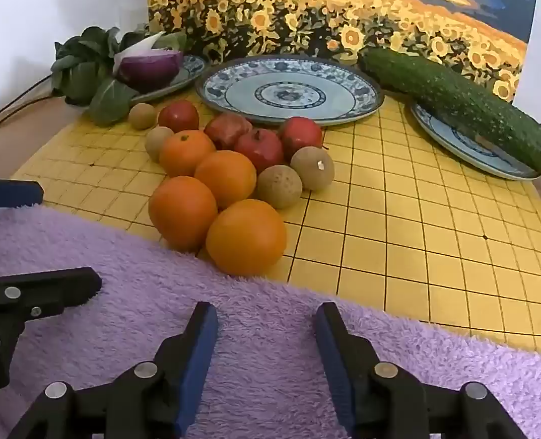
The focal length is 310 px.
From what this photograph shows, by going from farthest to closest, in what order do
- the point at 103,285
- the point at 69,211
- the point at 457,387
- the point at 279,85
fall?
the point at 279,85, the point at 69,211, the point at 103,285, the point at 457,387

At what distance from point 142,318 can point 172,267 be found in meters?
0.029

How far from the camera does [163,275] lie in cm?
13.7

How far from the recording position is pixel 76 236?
0.500ft

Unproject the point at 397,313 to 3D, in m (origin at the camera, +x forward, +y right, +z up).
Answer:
(0.132, 0.060, -0.043)

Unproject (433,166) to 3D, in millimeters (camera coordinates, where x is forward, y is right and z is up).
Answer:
(218, 128, 43)

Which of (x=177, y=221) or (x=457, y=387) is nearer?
(x=457, y=387)

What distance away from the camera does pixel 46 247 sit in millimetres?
145

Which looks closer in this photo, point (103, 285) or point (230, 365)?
point (230, 365)

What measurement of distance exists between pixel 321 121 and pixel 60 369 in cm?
22.8

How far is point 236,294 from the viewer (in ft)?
0.430

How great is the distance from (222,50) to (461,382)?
1.366ft

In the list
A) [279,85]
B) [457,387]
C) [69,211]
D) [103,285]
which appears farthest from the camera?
[279,85]

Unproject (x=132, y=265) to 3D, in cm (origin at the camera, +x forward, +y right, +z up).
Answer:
(14.1, -6.8, -2.2)

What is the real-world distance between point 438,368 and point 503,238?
0.118m

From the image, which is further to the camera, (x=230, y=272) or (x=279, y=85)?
(x=279, y=85)

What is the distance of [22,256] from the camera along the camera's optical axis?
0.139 metres

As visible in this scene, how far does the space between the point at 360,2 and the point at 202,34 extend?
205mm

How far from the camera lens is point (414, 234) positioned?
0.549 ft

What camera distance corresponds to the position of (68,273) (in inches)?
4.52

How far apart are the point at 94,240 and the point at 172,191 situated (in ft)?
0.186

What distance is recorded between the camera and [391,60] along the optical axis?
0.263 m

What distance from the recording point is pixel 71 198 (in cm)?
18.5
